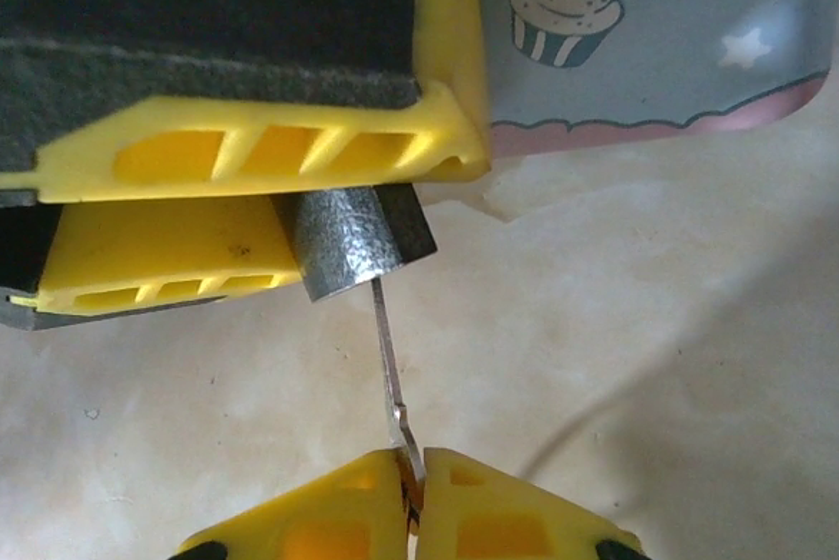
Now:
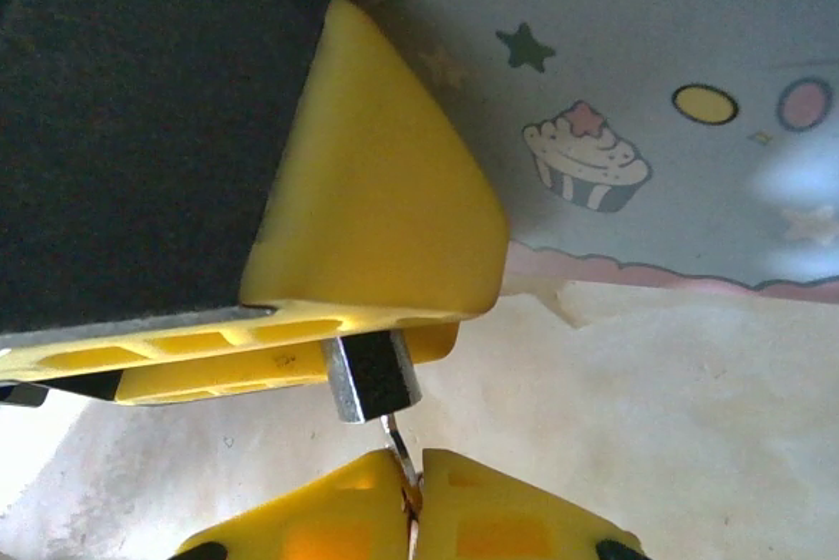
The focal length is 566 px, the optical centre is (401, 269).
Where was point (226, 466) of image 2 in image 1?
[93, 439]
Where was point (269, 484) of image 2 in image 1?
[159, 444]
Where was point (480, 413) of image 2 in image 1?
[416, 315]
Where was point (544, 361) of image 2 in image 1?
[479, 256]
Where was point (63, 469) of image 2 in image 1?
out of view
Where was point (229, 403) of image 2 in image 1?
[88, 371]
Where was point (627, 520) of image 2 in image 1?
[589, 374]
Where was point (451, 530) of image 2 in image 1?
on the gripper
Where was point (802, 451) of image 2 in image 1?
[733, 281]
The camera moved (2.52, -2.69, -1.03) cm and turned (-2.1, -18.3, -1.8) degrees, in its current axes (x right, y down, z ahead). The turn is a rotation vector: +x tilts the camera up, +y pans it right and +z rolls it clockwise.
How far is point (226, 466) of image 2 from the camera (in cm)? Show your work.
Match in image 1: (93, 439)
Lens distortion: small
With the camera's turn undone = (93, 439) rotated by (2.1, 18.3, 1.8) degrees = (296, 394)
Disparity in y = 394 - 466 = -72 px
Pixels from centre = 394 - 269 = 125 px
Depth = (focal length * move down - pixels from centre * move ahead) / disparity = (566 * (-2.69) - 125 * (-1.03)) / (-72) = (-1522.54 - (-128.75)) / (-72) = -1393.79 / (-72) = 19.4 cm
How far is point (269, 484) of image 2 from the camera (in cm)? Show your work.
Match in image 1: (159, 444)
Lens distortion: small
With the camera's turn undone = (159, 444) rotated by (2.1, 18.3, 1.8) degrees = (350, 404)
Disparity in x = 350 - 269 = 81 px
Pixels from centre = 350 - 401 = -51 px
Depth = (focal length * move right - pixels from centre * move ahead) / disparity = (566 * 2.52 - (-51) * (-1.03)) / 81 = (1426.32 - 52.53) / 81 = 1373.79 / 81 = 17.0 cm
